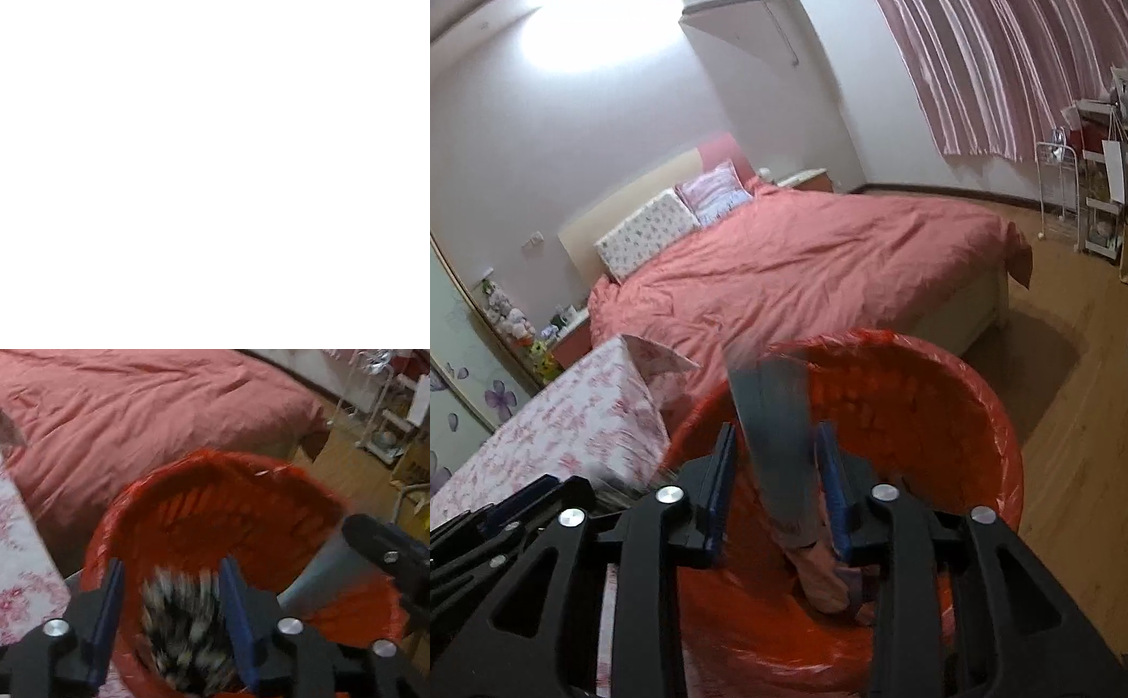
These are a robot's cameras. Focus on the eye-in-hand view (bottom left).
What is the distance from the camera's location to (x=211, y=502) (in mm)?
344

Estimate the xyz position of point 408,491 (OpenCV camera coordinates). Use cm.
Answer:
(107.1, -14.7, 154.0)

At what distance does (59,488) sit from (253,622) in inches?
23.23

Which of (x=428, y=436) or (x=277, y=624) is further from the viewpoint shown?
(x=428, y=436)

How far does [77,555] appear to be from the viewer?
0.617 metres

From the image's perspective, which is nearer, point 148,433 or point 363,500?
point 148,433

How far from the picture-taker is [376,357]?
153.8cm

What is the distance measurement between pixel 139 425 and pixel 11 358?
0.739 m

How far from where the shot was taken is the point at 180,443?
731 millimetres

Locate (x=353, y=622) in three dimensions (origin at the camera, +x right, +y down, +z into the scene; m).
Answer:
(0.140, 0.101, 0.292)

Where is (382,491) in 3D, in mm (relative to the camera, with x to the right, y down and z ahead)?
(919, -152, 1577)

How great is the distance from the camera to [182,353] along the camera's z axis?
1.116 metres

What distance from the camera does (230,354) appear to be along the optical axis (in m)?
1.200

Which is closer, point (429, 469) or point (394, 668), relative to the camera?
point (394, 668)

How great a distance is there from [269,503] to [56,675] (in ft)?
1.005

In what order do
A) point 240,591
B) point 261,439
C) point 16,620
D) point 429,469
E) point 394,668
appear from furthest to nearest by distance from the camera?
point 429,469, point 261,439, point 16,620, point 240,591, point 394,668

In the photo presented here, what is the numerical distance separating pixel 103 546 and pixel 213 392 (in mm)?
808

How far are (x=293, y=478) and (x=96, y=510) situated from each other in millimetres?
424

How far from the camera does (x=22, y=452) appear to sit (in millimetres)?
598

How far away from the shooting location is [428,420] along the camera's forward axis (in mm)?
1407

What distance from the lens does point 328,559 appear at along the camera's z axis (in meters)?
0.169

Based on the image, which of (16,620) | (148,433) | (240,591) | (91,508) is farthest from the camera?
(148,433)

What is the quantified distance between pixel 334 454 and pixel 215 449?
115.1cm
